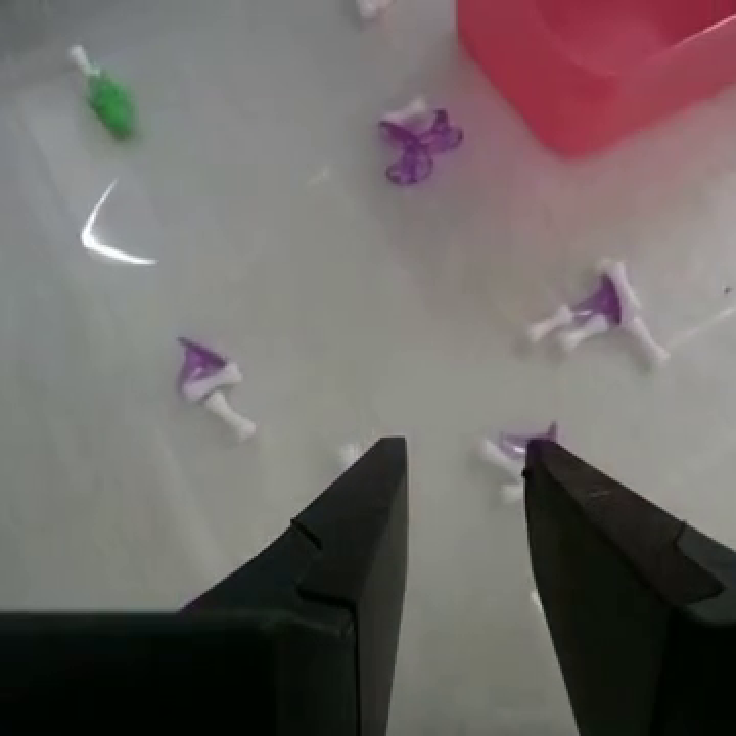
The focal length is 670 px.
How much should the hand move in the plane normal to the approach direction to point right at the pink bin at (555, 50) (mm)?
47 millimetres right and 81 millimetres up
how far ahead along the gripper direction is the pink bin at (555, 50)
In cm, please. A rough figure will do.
roughly 22 centimetres
